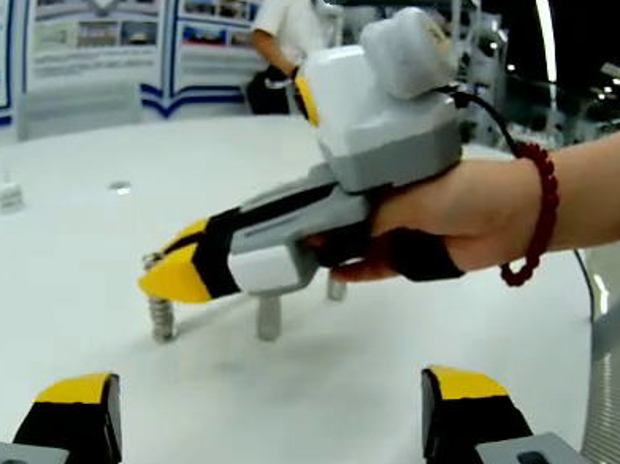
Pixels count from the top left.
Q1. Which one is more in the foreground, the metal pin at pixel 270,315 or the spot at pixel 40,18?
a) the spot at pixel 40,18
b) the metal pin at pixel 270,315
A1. b)

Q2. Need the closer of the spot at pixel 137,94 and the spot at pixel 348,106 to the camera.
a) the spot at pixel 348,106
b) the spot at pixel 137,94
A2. a)

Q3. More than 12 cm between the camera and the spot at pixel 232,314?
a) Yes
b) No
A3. a)

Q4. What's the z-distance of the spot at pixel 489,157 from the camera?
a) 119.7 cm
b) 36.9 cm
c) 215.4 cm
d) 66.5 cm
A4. a)

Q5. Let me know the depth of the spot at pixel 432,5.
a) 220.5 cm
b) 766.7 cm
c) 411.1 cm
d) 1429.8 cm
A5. a)

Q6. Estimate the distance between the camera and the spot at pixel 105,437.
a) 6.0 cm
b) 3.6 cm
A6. a)

